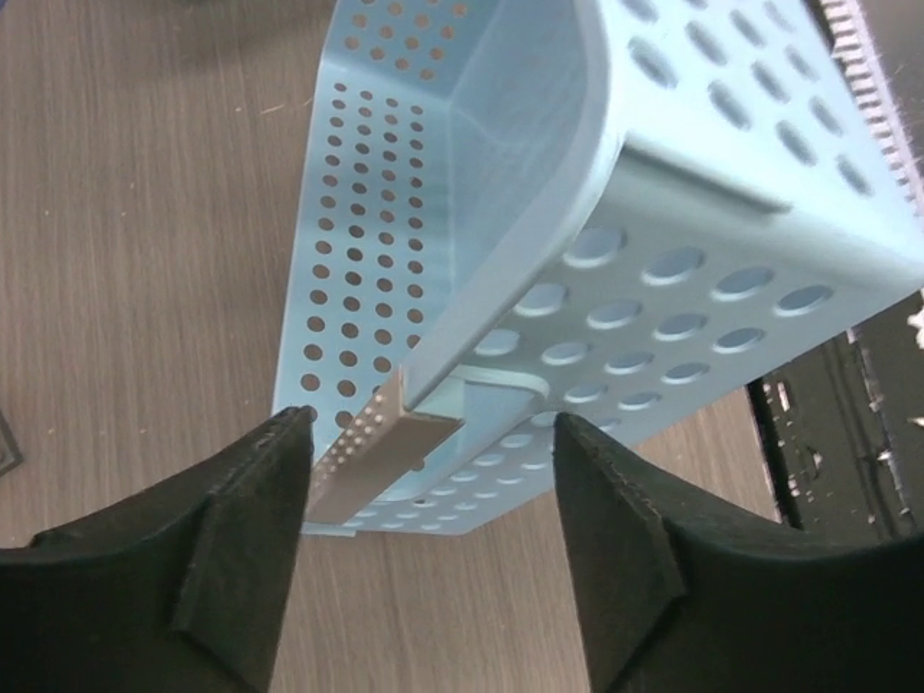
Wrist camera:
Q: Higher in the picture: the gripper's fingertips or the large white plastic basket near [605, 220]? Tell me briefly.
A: In the picture, the large white plastic basket near [605, 220] appears higher than the gripper's fingertips.
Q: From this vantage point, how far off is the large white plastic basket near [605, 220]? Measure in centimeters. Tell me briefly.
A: About 8.4 centimetres.
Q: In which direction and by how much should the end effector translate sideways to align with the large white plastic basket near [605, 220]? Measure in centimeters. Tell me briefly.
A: 2.5 centimetres right.
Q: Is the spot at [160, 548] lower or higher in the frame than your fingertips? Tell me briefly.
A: The spot at [160, 548] is lower in the frame.
